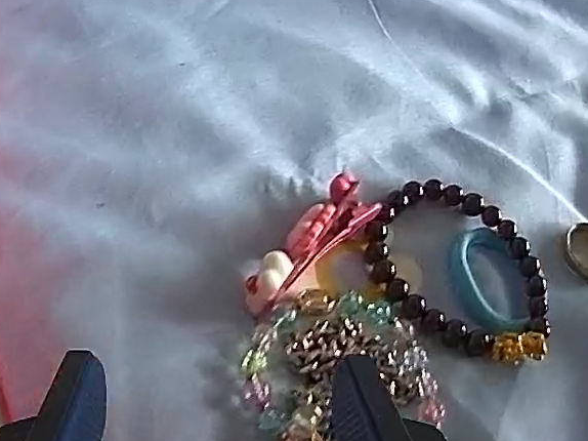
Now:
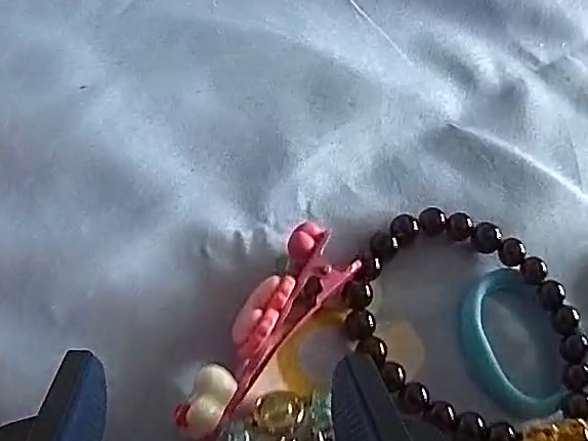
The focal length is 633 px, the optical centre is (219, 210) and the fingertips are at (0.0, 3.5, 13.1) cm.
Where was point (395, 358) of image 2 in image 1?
[402, 276]
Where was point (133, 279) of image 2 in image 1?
[215, 199]
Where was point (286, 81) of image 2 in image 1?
[332, 80]
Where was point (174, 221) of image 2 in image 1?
[247, 164]
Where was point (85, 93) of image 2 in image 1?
[184, 69]
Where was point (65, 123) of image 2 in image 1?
[167, 87]
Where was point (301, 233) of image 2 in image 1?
[340, 179]
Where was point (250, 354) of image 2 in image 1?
[301, 251]
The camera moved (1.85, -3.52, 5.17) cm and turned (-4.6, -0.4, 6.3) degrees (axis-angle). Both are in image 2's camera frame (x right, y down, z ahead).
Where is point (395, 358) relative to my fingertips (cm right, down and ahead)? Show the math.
In image 1: (402, 276)
Lens distortion: small
Without the rotation = (402, 276) rotated by (4.6, 0.4, -6.3) degrees = (409, 204)
Disparity in y = 204 − 358 = -154 px
Pixels from centre = 204 − 210 = -6 px
Depth = (focal length × move down − pixels from centre × move ahead) / disparity = (633 × (-3.52) − (-6) × 5.17) / (-154) = (-2228.16 − (-31.02)) / (-154) = -2197.14 / (-154) = 14.3 cm
Right of the camera ≈ 4.2 cm
Down from the camera ≈ 3.5 cm
From the fingertips = (right, down, depth) − fingertips = (4.2, 3.5, 14.3) − (0.0, 3.5, 13.1) = (4.2, 0.0, 1.2) cm
Would the fingertips close on that exact spot? maybe
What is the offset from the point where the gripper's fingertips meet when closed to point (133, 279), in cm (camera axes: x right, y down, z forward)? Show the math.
In image 1: (215, 199)
Lens distortion: small
Without the rotation = (215, 199) rotated by (4.6, 0.4, -6.3) degrees = (215, 148)
Disparity in y = 148 − 279 = -131 px
Pixels from centre = 148 − 210 = -62 px
Depth = (focal length × move down − pixels from centre × move ahead) / disparity = (633 × (-3.52) − (-62) × 5.17) / (-131) = (-2228.16 − (-320.54)) / (-131) = -1907.62 / (-131) = 14.6 cm
Right of the camera = (x − centre x) × depth / focal length = (133 − 219) × 14.6 / 633 = -2.0 cm
Down from the camera = (y − centre y) × depth / focal length = (279 − 210) × 14.6 / 633 = 1.6 cm
From the fingertips = (right, down, depth) − fingertips = (-2.0, 1.6, 14.6) − (0.0, 3.5, 13.1) = (-2.0, -1.9, 1.5) cm
Would the fingertips close on that exact spot? no
